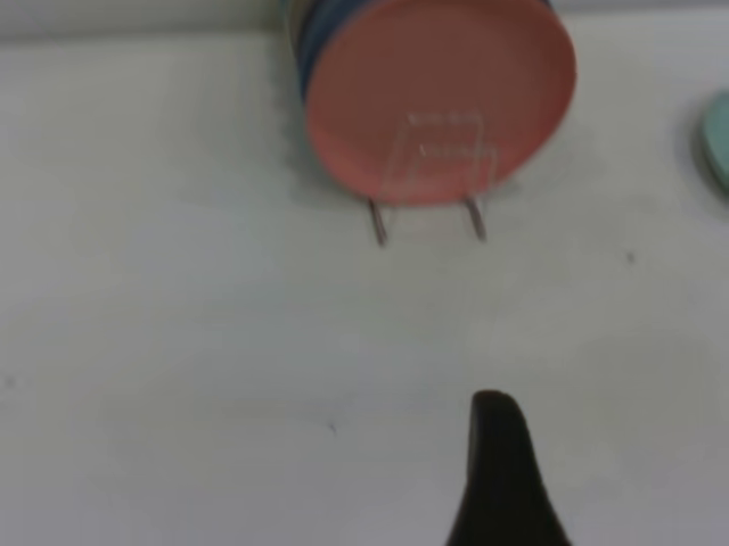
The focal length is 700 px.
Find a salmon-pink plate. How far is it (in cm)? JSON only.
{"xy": [434, 96], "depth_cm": 51.5}
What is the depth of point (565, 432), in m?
0.479
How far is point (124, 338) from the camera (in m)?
0.481
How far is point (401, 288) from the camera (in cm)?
53.3
